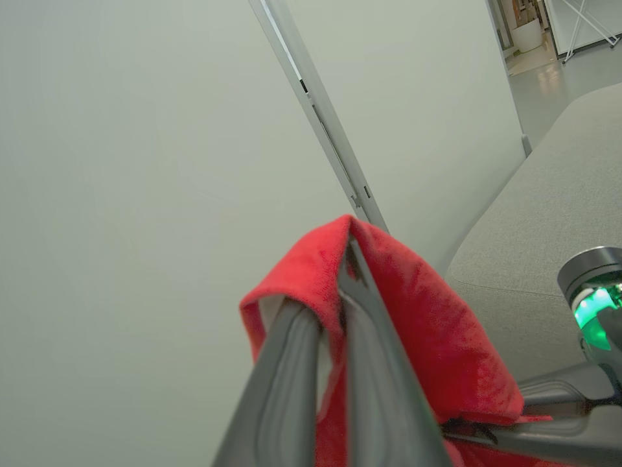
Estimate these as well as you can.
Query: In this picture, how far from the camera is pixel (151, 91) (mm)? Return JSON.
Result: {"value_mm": 537}
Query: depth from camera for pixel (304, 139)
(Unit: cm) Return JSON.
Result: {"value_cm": 72.5}
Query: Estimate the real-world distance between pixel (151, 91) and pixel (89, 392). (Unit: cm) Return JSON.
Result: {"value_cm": 50.5}
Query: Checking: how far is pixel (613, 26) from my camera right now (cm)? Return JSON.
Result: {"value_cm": 277.0}
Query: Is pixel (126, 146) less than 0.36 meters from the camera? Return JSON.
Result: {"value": false}
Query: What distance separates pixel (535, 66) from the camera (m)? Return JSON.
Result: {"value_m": 3.600}
